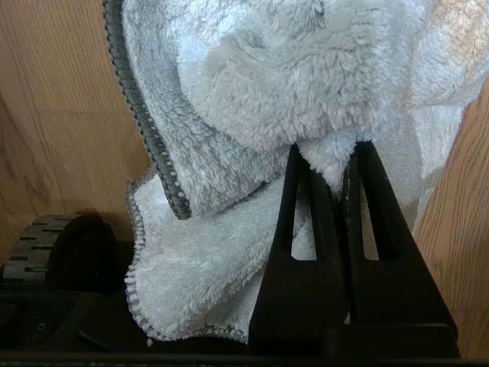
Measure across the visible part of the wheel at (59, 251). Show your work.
Actual span ~ 12.8 cm
Edges: (13, 249), (117, 255)
Span in the image = sqrt((117 - 13)**2 + (255 - 249)**2) = 104 px
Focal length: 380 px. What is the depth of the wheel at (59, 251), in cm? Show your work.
Depth = focal length * actual span / span in the image = 380 * 12.8 / 104 = 46.8 cm
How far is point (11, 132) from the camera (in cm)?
47.9
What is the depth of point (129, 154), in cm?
48.4
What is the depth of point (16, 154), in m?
0.49
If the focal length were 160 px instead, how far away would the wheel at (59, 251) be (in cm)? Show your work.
Depth = focal length * actual span / span in the image = 160 * 12.8 / 104 = 19.7 cm
